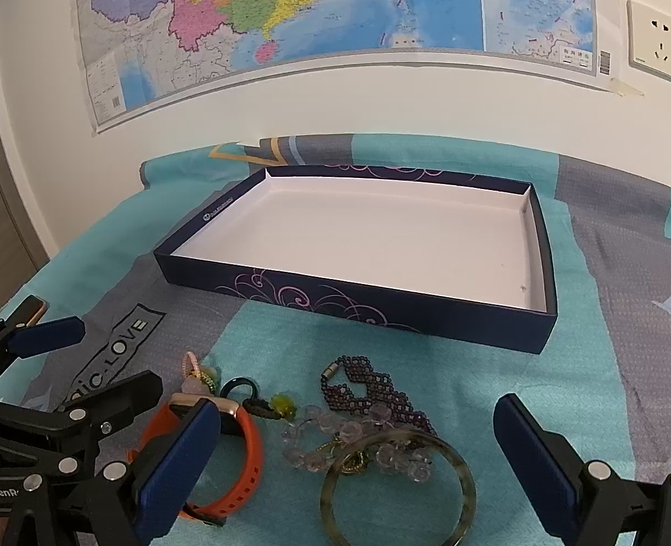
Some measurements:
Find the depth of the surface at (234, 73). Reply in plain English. Estimated at 42.2 cm.
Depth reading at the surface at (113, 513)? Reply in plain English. About 4.5 cm.
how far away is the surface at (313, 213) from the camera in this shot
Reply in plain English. Looks like 33.1 cm.
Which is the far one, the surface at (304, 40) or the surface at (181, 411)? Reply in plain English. The surface at (304, 40) lies farther out.
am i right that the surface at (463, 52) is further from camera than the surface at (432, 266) yep
